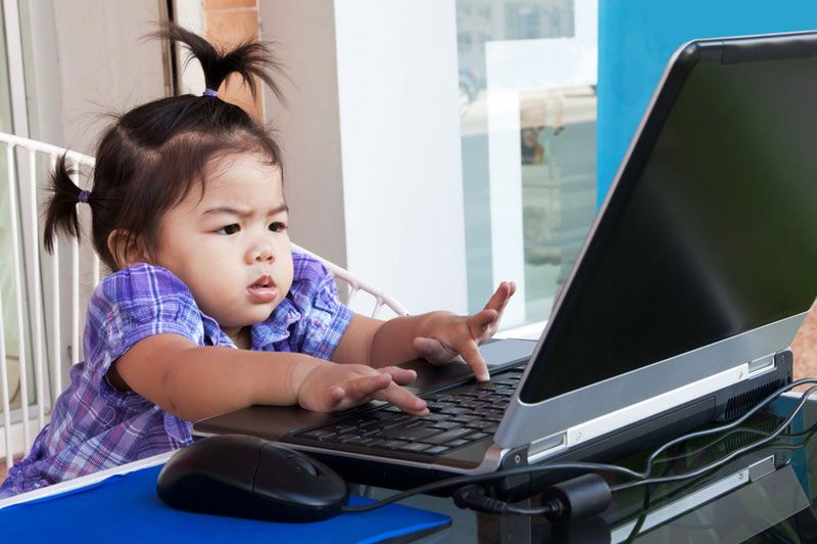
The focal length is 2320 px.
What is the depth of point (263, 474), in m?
1.35
